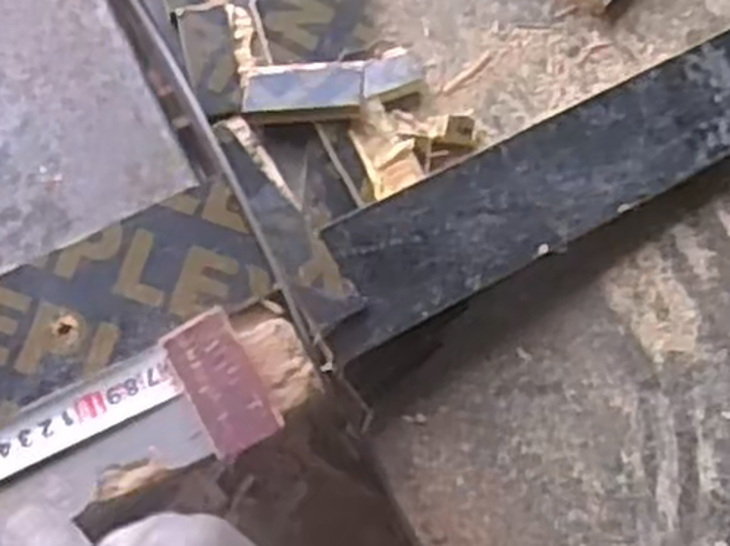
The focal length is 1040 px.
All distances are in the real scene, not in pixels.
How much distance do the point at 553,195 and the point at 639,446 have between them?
0.138 metres

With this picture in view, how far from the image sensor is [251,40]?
57.2cm

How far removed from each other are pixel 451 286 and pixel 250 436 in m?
0.125

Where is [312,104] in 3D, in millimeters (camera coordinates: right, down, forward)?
(-28, -88, 539)

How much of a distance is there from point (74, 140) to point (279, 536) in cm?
47.5

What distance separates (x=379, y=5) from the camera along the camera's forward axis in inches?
23.18

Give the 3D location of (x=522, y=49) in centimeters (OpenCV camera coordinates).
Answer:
(9.0, -12.9, 59.2)

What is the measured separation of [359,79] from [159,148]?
115mm

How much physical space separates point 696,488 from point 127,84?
37.0 cm

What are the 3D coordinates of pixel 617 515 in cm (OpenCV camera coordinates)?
(12.9, 12.3, 55.2)

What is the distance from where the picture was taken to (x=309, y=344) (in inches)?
19.60

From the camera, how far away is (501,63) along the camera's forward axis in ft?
1.928

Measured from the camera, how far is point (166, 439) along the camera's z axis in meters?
0.473

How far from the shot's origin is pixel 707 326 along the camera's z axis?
0.577 meters

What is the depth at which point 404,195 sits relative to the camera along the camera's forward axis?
1.760ft

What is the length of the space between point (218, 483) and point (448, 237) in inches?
18.70

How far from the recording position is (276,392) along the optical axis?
483 millimetres

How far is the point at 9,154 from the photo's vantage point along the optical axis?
548mm
